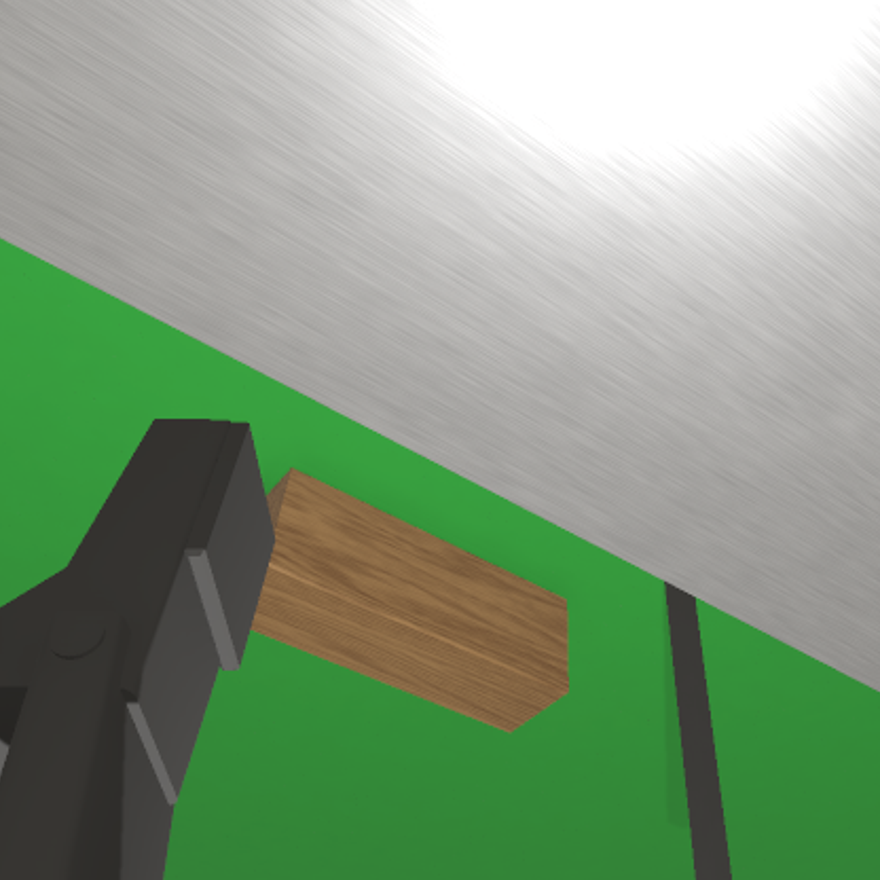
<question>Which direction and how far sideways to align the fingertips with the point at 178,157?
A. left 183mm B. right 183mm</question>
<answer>A. left 183mm</answer>
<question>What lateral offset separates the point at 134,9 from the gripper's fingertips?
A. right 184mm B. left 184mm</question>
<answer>B. left 184mm</answer>
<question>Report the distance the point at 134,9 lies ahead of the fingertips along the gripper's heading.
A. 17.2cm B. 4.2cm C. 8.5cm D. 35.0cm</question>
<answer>D. 35.0cm</answer>
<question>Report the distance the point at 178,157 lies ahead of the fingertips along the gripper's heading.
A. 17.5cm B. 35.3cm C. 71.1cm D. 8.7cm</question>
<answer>B. 35.3cm</answer>
